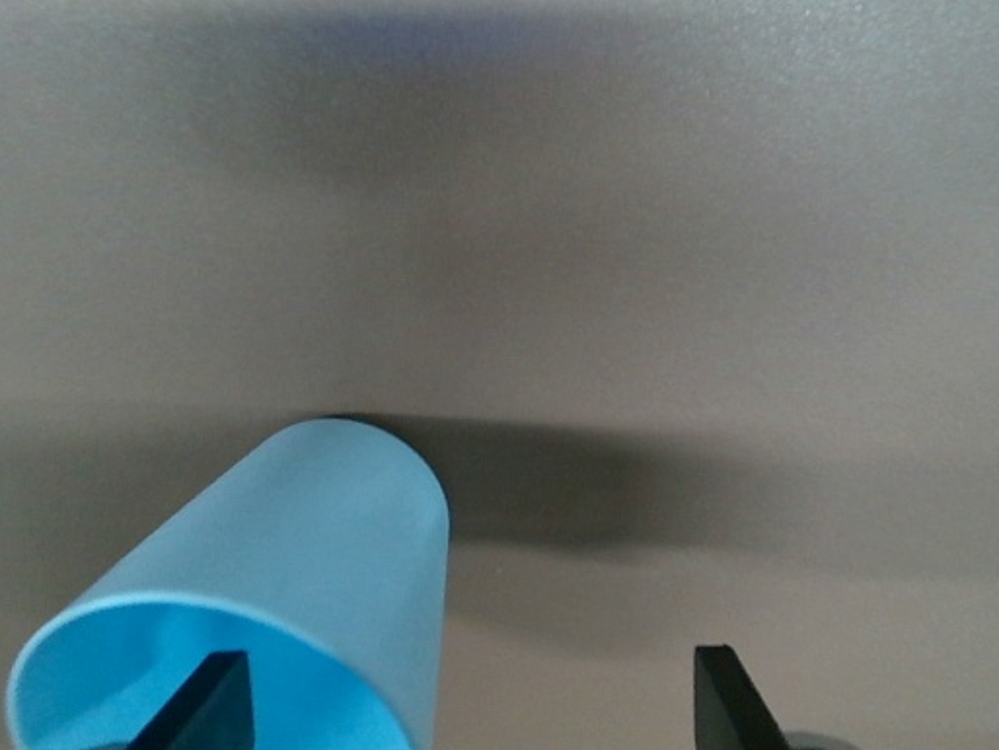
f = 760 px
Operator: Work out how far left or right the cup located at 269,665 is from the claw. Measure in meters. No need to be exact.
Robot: Left: 0.05 meters
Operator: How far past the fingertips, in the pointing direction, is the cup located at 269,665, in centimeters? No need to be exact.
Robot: 3 centimeters
